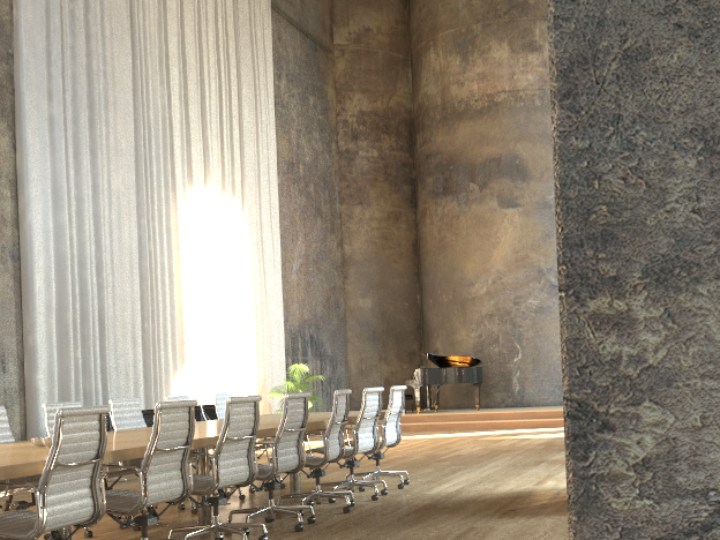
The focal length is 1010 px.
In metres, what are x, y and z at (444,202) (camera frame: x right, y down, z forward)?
(1.98, -1.55, 23.76)

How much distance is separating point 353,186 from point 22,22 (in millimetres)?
11788

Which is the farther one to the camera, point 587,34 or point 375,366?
point 375,366

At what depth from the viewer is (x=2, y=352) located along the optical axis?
41.6 ft

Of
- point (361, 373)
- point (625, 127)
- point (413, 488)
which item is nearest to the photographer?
point (625, 127)

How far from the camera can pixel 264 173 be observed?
19993 mm

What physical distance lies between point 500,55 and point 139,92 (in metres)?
9.97

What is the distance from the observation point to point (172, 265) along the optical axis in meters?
16.3

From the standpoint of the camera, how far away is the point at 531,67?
2304cm

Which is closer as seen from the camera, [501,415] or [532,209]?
[501,415]

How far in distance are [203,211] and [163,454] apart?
469 inches

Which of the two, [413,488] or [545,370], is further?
[545,370]

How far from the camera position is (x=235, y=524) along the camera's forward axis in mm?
6824

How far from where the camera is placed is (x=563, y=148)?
128 cm

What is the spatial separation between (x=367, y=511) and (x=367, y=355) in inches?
624

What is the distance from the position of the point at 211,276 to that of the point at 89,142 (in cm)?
368

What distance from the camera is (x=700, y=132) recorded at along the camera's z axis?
4.02ft

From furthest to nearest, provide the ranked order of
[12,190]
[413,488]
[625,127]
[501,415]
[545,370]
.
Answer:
1. [545,370]
2. [501,415]
3. [12,190]
4. [413,488]
5. [625,127]

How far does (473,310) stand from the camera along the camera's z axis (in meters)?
23.0

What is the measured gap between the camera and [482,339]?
22.8 metres

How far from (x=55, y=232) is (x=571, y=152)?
13.1m

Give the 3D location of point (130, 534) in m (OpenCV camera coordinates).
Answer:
(-1.73, 2.00, 7.64)

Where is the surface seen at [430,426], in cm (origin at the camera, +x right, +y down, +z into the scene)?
(144, 317, 2039)
